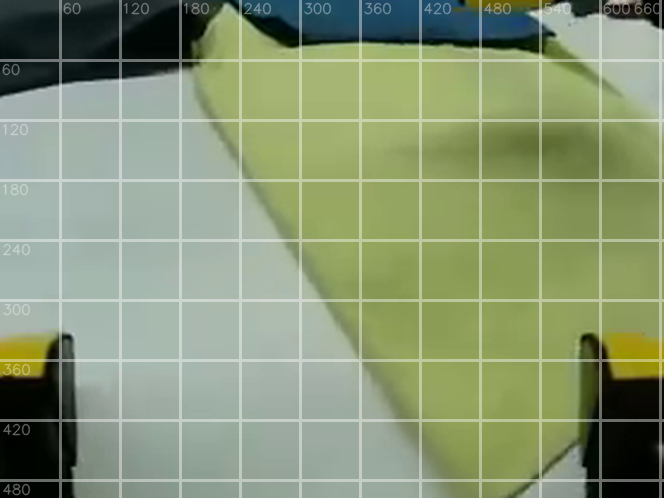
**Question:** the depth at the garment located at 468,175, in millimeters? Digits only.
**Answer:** 252

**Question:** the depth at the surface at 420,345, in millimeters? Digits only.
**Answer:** 180

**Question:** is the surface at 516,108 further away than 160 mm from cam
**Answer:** yes

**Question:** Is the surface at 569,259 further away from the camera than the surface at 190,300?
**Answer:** yes

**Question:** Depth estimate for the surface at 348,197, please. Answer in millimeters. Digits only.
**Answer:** 218

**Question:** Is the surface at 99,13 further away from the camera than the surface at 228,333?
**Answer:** yes

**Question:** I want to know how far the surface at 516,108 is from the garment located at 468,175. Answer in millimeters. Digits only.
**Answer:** 100

